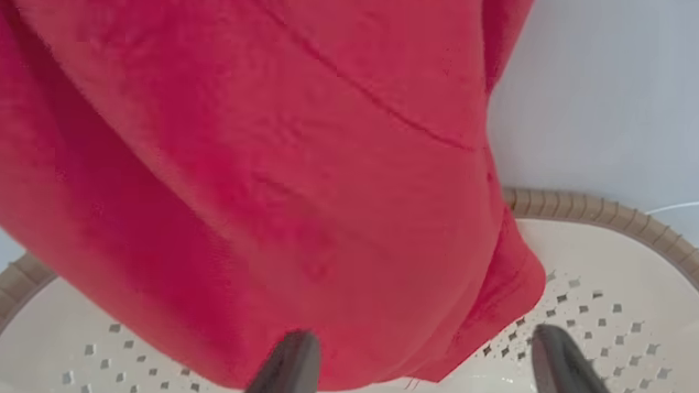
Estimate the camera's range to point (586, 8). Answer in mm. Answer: Depth: 152 mm.
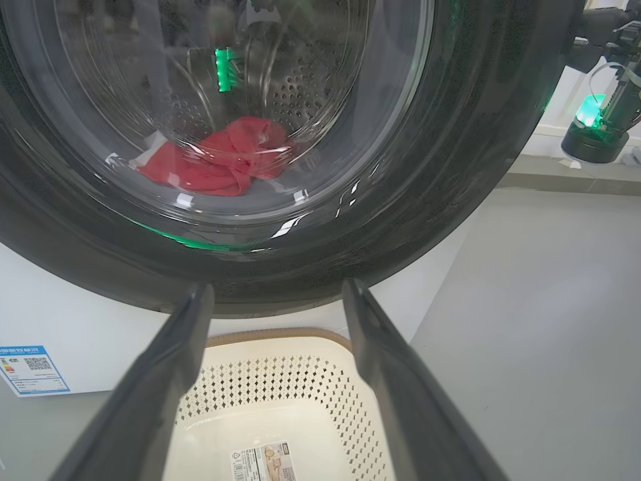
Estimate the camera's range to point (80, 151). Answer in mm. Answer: Depth: 254 mm.
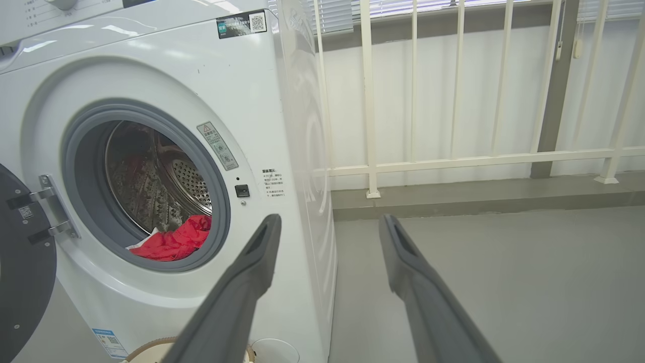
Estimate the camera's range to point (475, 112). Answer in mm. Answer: Depth: 1127 mm.
